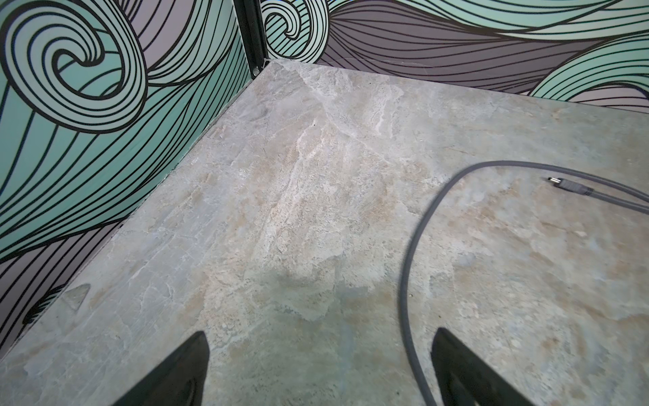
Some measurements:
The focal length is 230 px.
**Question:** Which is the more faraway one, pixel (481, 174) or pixel (254, 379)?
**Answer:** Pixel (481, 174).

**Question:** For this image, determine the depth of pixel (494, 345).
**Answer:** 15.3 cm.

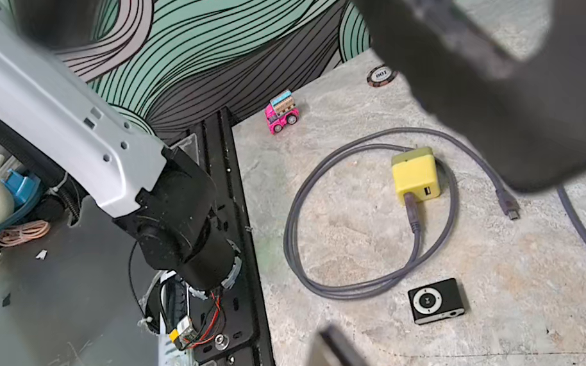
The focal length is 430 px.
**Question:** Which is the more faraway one, pixel (209, 334) or pixel (583, 341)?
**Answer:** Pixel (209, 334).

**Question:** For this image, determine the depth of pixel (229, 227).
**Answer:** 51.5 cm.

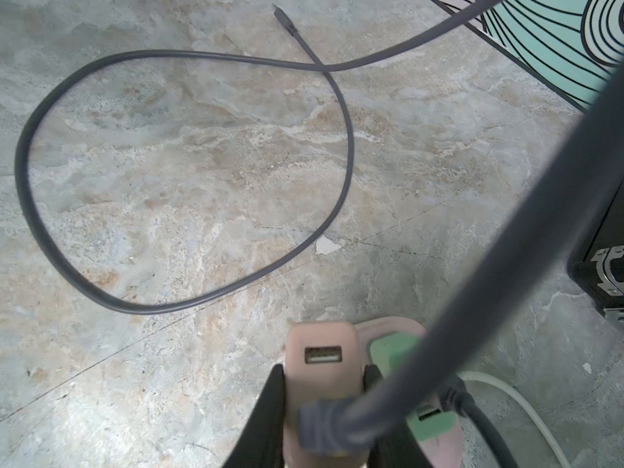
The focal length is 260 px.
**Question:** Which is the more faraway one, pixel (206, 87) or the beige charger seen at (323, 335)?
**Answer:** Pixel (206, 87).

**Question:** For this image, determine the depth of pixel (381, 231).
**Answer:** 23.2 cm.

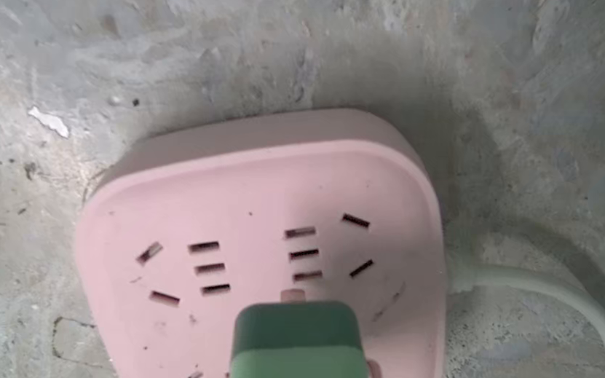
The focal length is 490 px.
**Question:** Which is the more faraway one, pixel (135, 141) or pixel (306, 136)?
**Answer:** Pixel (135, 141).

**Question:** For this image, determine the depth of the pink power strip seen at (267, 176).
**Answer:** 11.9 cm.

